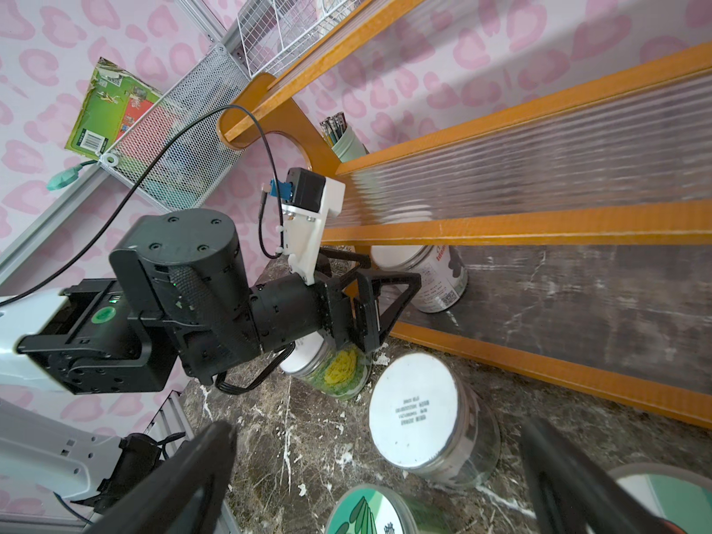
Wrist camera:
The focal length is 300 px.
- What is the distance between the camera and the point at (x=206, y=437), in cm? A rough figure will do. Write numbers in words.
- Nine centimetres.
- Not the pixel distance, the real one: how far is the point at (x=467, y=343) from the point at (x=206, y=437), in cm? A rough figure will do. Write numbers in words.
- Thirty centimetres.
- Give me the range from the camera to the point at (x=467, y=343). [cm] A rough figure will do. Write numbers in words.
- Thirty-three centimetres.
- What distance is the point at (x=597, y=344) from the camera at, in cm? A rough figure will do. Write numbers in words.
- Twenty-seven centimetres.
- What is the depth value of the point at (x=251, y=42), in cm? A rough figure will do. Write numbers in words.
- Seventy-two centimetres.
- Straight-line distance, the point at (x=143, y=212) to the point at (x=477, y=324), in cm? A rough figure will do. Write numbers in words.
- Seventy-five centimetres.
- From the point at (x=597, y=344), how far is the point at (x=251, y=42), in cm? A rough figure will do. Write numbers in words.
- Eighty-seven centimetres.
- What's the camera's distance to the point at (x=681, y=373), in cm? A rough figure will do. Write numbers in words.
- Twenty-two centimetres.
